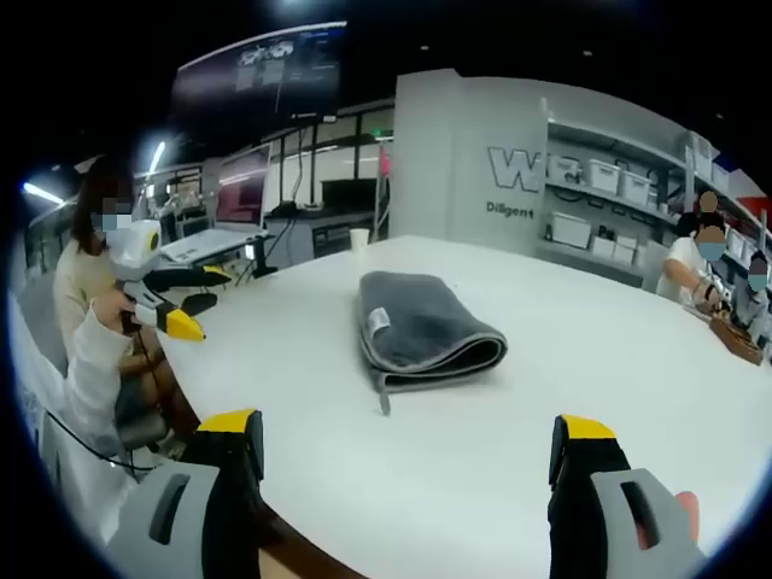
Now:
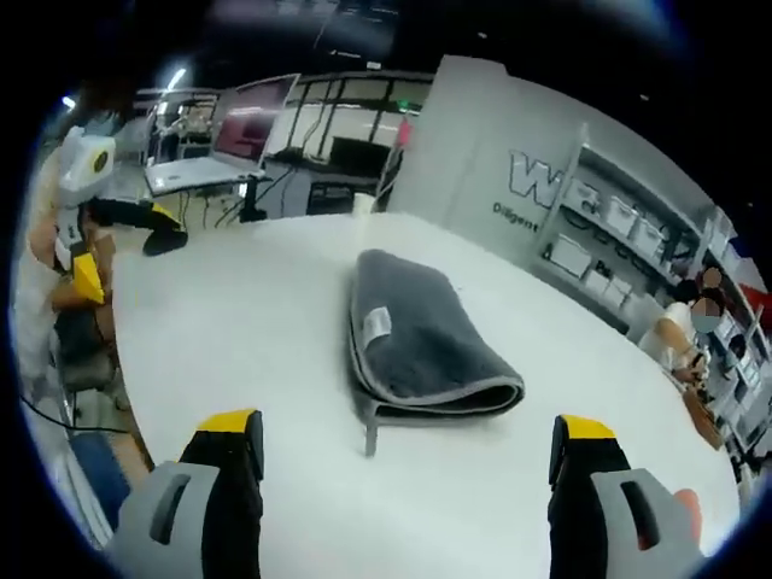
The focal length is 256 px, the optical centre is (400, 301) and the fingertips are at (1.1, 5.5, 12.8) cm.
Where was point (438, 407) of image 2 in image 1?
[436, 370]
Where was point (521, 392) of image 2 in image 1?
[504, 345]
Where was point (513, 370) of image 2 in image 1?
[493, 328]
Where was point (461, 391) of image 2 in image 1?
[449, 351]
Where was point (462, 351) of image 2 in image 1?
[449, 324]
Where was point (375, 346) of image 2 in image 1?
[379, 336]
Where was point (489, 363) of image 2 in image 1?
[471, 327]
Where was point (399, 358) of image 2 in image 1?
[398, 340]
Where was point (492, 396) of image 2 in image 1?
[480, 353]
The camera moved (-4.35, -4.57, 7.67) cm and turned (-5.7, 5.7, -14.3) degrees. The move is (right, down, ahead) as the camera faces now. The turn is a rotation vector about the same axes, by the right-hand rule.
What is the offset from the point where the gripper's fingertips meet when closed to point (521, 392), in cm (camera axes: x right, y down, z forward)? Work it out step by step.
In image 1: (504, 345)
Lens distortion: too large to triangulate
Depth by eye ≈ 23.9 cm
Right of the camera ≈ 13.0 cm
Down from the camera ≈ 9.8 cm
From the fingertips = (right, down, depth) - fingertips = (13.0, 9.8, 23.9) - (1.1, 5.5, 12.8) = (11.9, 4.3, 11.1) cm
Would the fingertips close on that exact spot? no
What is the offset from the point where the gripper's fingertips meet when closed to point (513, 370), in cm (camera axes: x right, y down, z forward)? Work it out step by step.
In image 1: (493, 328)
Lens distortion: too large to triangulate
Depth by eye ≈ 25.0 cm
Right of the camera ≈ 12.2 cm
Down from the camera ≈ 7.6 cm
From the fingertips = (right, down, depth) - fingertips = (12.2, 7.6, 25.0) - (1.1, 5.5, 12.8) = (11.1, 2.1, 12.2) cm
Would the fingertips close on that exact spot? no
